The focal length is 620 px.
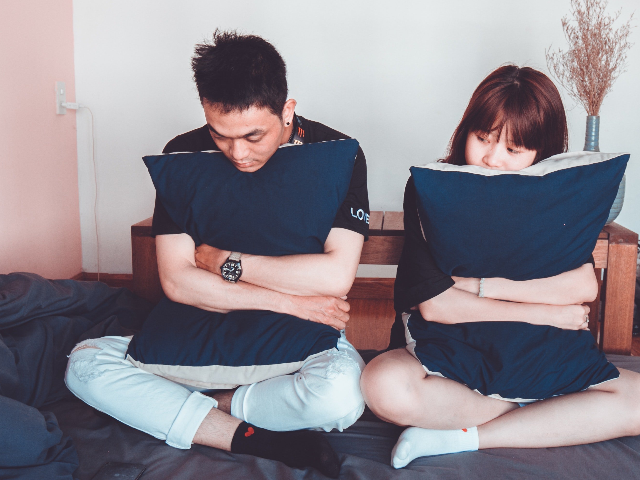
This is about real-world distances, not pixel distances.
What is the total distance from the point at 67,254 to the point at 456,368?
235 cm

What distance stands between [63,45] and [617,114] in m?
2.70

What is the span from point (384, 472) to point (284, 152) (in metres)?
0.75

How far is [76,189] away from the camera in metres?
3.20

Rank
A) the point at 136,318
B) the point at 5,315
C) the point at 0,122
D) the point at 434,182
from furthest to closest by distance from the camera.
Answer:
1. the point at 0,122
2. the point at 136,318
3. the point at 5,315
4. the point at 434,182

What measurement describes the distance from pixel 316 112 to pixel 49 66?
123cm

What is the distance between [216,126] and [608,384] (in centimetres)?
106

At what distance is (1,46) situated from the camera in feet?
8.23

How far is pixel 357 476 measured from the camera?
129 centimetres

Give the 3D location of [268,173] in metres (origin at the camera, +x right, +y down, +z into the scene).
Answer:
(-0.12, -0.16, 1.47)

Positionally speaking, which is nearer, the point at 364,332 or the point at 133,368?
the point at 133,368

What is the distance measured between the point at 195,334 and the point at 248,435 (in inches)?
10.3

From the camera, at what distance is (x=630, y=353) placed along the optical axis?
6.53 ft

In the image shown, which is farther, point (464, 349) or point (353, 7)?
point (353, 7)

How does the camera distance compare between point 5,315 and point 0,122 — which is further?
point 0,122

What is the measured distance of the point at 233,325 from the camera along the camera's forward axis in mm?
1477

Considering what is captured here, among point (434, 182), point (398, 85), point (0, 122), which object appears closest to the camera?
point (434, 182)

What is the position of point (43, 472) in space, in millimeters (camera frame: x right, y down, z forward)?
(-518, 436, 1221)

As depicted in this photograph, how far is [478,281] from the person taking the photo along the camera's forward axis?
1434 millimetres

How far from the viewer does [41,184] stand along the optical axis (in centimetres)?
285

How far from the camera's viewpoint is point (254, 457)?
1381mm

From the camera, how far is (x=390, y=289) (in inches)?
126

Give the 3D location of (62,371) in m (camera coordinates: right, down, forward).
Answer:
(-0.67, 0.34, 1.69)
